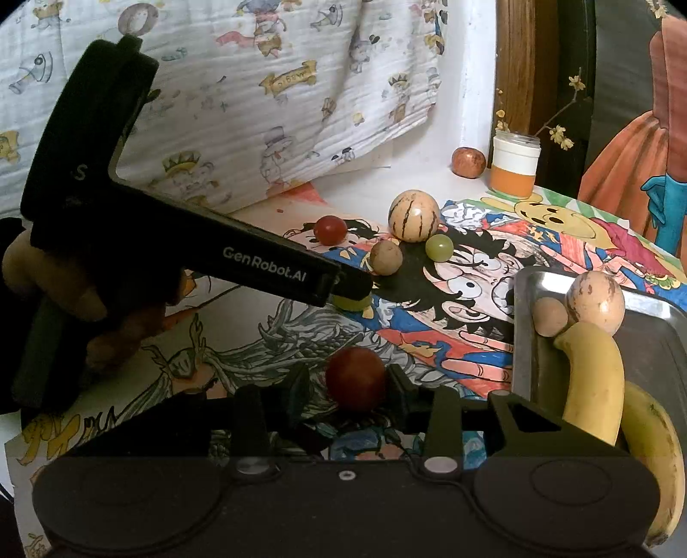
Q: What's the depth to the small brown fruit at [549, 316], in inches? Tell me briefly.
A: About 7.5 in.
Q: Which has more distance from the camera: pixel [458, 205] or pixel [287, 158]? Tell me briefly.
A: The farther one is pixel [458, 205].
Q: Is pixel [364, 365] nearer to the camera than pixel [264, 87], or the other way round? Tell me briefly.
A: That would be pixel [364, 365].
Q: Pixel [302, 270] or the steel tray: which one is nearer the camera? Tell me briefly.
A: The closer one is pixel [302, 270].
